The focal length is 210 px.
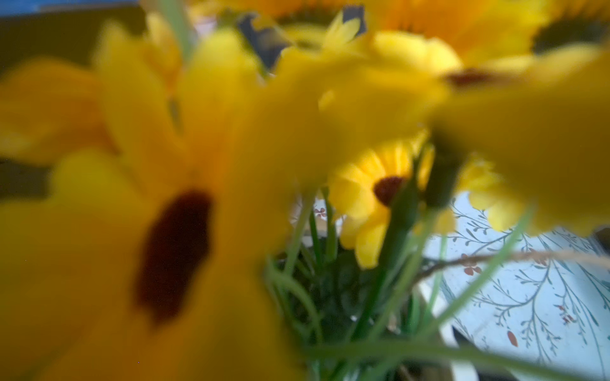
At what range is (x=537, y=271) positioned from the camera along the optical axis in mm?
186

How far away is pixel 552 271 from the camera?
0.189 metres

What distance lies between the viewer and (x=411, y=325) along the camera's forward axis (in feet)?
0.312

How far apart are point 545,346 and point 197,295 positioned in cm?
22.9

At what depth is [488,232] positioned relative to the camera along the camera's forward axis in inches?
8.21

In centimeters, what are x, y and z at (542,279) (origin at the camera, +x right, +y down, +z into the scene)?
(20.2, 7.2, 18.2)

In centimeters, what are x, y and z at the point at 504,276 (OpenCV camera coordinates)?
(16.7, 6.7, 17.9)

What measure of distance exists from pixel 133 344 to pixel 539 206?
7.5cm

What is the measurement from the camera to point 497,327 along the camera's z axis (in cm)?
14.9

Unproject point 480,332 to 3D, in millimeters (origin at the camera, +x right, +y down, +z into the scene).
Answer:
(119, 91, 145)

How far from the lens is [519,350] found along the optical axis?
5.58 inches

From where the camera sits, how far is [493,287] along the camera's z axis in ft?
0.557

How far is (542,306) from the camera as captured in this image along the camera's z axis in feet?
0.542

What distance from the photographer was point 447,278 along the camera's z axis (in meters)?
0.164
